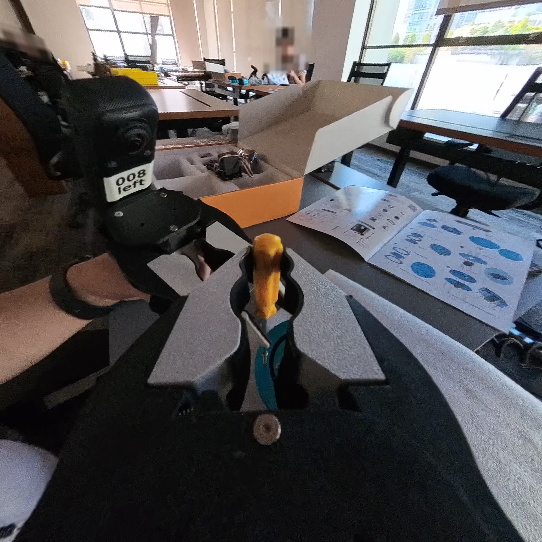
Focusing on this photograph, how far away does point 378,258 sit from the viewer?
42.3 cm

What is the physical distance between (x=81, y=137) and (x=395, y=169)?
78.29 inches

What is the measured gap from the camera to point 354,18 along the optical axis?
3.169m

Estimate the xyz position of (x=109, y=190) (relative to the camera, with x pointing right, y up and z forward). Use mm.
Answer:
(-118, 58, 165)

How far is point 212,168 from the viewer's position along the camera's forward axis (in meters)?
0.542

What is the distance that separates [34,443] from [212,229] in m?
0.405

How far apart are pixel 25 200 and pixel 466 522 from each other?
307.2cm

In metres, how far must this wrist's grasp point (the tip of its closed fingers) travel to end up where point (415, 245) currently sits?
0.416

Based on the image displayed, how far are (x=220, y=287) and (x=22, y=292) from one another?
28.5 centimetres

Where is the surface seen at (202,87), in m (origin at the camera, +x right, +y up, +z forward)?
(-1.456, 3.910, 4.857)

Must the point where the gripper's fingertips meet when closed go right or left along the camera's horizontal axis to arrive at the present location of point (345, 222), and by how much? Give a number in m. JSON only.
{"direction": "right", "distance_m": 0.162}

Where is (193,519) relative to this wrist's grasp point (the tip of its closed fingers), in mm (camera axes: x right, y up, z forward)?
(-12, -56, -114)

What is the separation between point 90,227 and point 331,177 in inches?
73.80

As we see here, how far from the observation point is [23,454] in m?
0.214

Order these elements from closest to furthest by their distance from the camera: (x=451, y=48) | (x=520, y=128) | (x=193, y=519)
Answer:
1. (x=193, y=519)
2. (x=520, y=128)
3. (x=451, y=48)

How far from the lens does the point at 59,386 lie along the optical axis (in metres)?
0.332

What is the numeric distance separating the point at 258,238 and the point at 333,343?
0.072 m

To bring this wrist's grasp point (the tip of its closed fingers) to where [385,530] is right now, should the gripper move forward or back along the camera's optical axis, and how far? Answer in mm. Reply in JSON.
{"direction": "back", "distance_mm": 115}

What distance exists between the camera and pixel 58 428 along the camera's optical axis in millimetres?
319

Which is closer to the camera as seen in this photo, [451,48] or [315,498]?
[315,498]

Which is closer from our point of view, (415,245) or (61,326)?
(61,326)

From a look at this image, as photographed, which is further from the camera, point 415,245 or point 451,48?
point 451,48

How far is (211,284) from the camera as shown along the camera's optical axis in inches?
3.99

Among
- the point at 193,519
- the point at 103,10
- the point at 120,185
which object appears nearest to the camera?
the point at 193,519

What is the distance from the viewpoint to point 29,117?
133.2 centimetres

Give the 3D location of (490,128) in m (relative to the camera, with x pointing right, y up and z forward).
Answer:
(1.082, 0.701, 1.120)

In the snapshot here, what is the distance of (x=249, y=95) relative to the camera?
2.972 m
